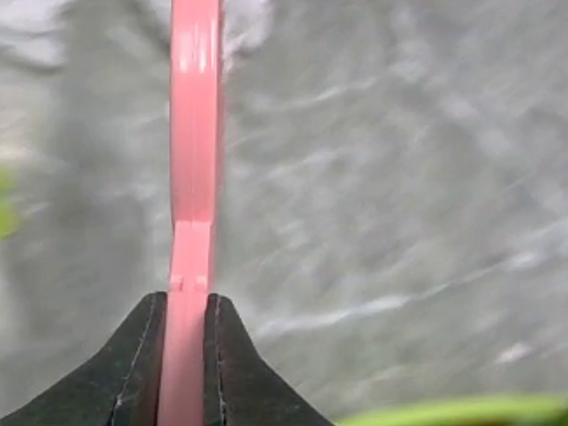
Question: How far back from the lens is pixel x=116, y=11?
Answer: 0.351 m.

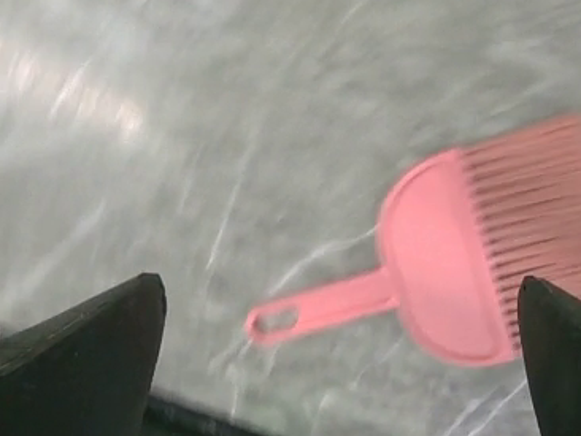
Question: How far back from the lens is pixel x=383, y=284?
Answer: 0.328 m.

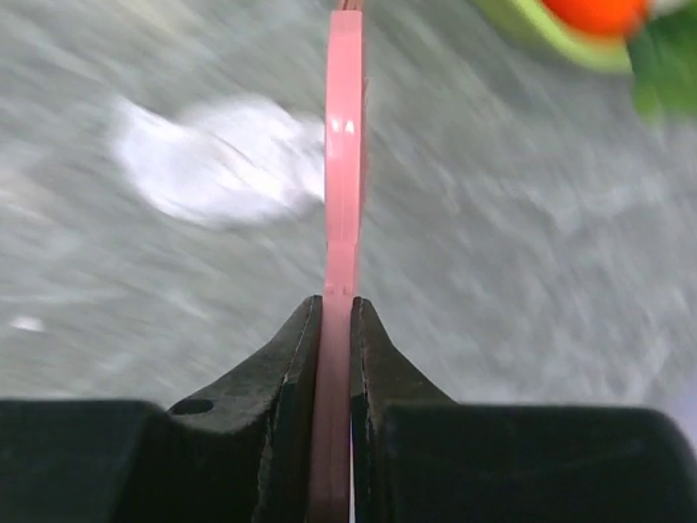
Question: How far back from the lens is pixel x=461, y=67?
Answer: 0.326 m.

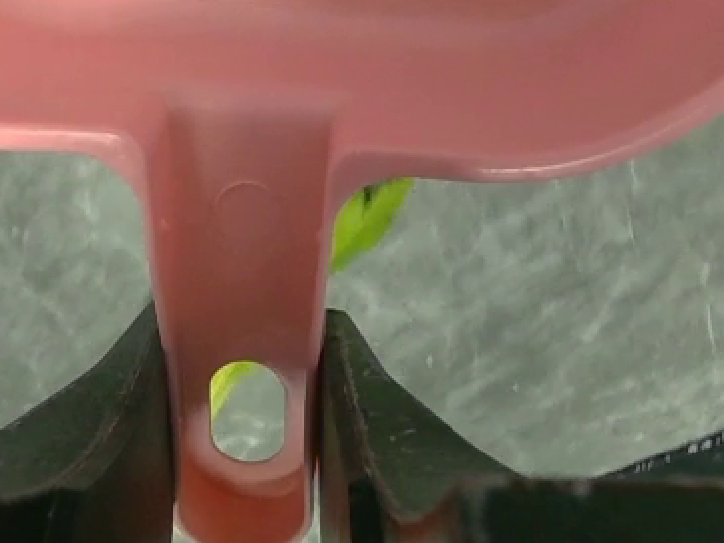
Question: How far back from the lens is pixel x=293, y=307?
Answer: 0.117 m.

